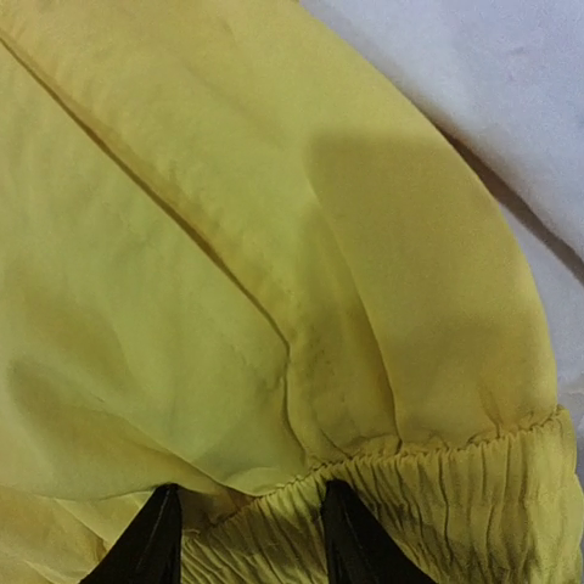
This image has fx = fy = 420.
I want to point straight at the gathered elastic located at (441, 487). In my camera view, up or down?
Up.

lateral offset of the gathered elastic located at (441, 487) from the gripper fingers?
Right by 41 millimetres.

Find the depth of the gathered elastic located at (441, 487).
Approximately 76 millimetres.

